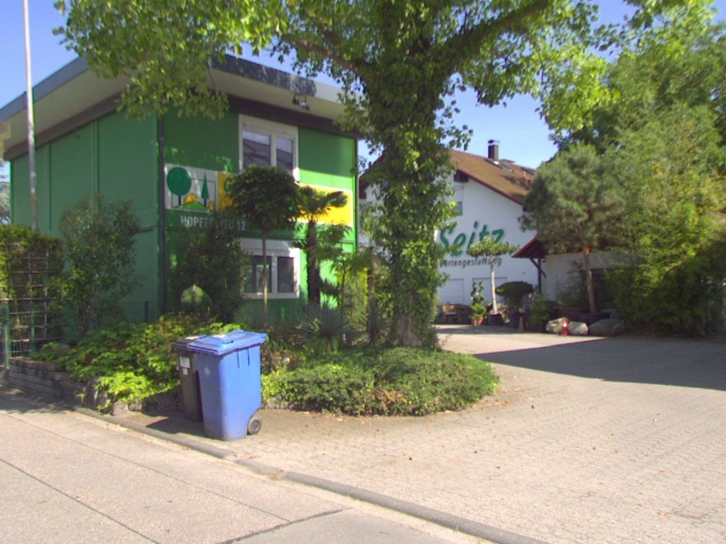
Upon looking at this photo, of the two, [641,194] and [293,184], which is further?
[641,194]

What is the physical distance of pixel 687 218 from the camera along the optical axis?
61.9 feet

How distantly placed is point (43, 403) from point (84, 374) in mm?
811

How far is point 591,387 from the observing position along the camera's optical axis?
37.4 ft

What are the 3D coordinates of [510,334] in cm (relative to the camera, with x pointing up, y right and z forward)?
(-225, 544, 2473)

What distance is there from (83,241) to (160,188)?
229cm

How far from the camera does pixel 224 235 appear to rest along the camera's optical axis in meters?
13.6

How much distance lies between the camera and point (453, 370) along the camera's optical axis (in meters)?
8.83

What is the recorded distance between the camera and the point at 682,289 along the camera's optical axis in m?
18.7

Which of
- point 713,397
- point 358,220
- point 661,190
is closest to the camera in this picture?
point 713,397

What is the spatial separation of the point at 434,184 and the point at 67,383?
6.19 m

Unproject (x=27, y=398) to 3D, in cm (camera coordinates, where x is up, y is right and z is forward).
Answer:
(-198, -537, 1008)

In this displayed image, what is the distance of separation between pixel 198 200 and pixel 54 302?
380 centimetres

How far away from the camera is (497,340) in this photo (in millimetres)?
21253

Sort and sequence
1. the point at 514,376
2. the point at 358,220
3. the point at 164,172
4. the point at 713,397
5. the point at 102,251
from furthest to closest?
the point at 358,220, the point at 164,172, the point at 514,376, the point at 102,251, the point at 713,397

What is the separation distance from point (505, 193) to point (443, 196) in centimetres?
2362

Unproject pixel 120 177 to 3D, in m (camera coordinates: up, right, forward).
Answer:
(2.07, -5.52, 14.52)

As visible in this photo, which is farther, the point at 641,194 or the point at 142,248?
the point at 641,194

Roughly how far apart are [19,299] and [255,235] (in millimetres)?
4778

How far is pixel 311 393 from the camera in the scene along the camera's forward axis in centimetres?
803

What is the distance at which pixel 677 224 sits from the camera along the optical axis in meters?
19.1

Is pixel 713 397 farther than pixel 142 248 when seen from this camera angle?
No

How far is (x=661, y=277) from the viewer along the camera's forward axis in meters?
18.8
